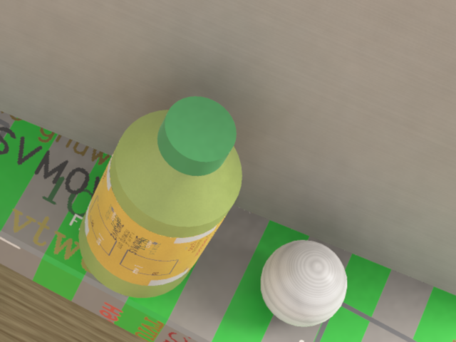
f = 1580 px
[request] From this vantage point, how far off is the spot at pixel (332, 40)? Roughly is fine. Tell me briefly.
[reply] Around 63 cm.
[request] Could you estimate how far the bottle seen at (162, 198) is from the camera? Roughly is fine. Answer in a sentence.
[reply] The depth is 65 cm.
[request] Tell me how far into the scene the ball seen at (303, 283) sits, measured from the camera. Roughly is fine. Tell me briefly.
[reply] About 71 cm.
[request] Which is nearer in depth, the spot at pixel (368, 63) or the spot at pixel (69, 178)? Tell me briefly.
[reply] the spot at pixel (368, 63)
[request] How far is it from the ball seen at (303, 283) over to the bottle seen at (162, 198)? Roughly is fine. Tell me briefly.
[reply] 9 cm or so.
